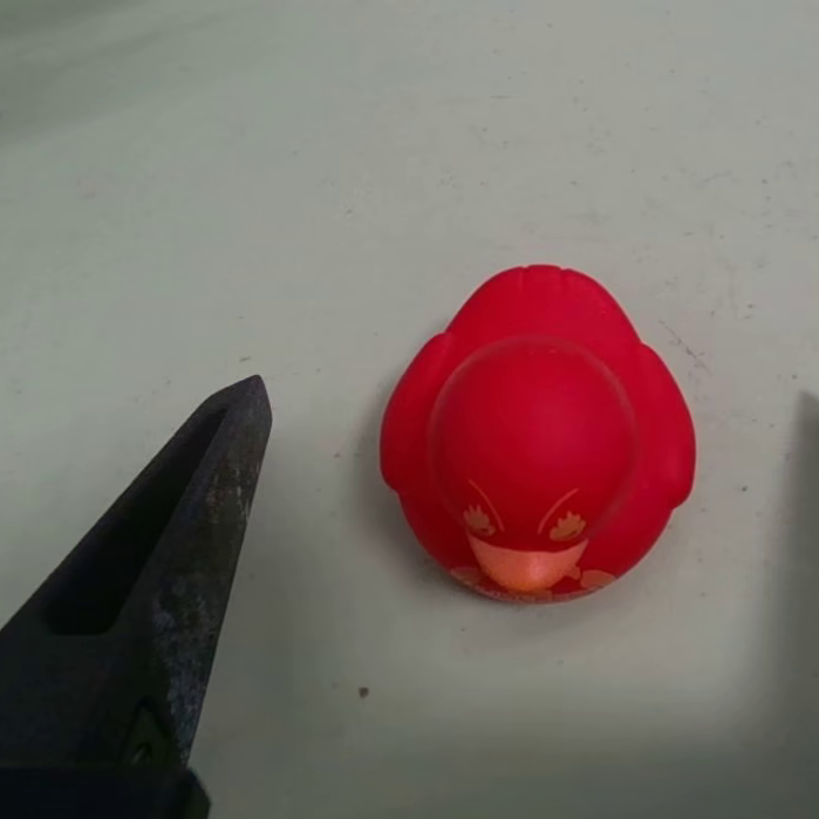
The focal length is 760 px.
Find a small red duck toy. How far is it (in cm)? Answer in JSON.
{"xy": [539, 452], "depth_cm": 8.5}
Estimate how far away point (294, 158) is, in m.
0.164
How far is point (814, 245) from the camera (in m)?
0.145
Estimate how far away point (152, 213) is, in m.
0.160
